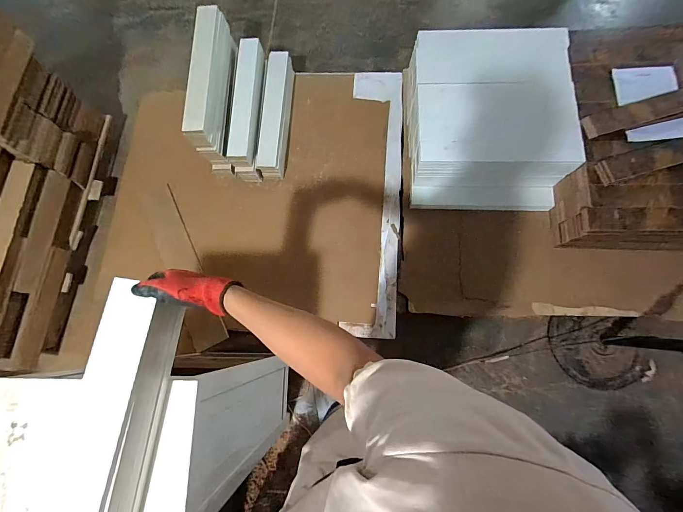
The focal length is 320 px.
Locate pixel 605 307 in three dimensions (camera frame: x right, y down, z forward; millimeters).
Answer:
(1054, 204, 1295)

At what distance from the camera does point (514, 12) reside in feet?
5.899

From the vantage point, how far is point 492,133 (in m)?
1.212

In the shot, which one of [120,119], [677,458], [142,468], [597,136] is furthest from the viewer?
[120,119]

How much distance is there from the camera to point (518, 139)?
119.1 centimetres

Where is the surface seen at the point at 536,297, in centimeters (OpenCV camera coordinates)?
(91.5, 19.2, 152.2)

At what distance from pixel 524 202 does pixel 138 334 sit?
4.502 feet

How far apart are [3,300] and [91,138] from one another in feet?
2.431

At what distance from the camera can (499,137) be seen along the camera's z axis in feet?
3.973

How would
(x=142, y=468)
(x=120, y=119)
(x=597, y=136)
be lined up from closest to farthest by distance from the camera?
(x=142, y=468)
(x=597, y=136)
(x=120, y=119)

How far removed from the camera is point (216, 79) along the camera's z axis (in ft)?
4.048

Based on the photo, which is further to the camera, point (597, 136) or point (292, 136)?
point (292, 136)

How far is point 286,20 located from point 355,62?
1.450 feet

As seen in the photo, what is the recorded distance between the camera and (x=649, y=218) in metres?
1.067

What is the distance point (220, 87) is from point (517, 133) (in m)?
1.150

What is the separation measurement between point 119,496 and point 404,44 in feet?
7.203

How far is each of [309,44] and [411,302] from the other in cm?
147.0

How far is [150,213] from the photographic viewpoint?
143.2cm

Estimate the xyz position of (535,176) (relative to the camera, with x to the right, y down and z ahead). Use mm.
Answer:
(743, -304, 1242)

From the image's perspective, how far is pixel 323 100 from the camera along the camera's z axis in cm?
151.7

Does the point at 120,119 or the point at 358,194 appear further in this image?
the point at 120,119

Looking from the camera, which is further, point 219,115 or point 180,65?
point 180,65

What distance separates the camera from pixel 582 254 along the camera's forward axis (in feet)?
4.449
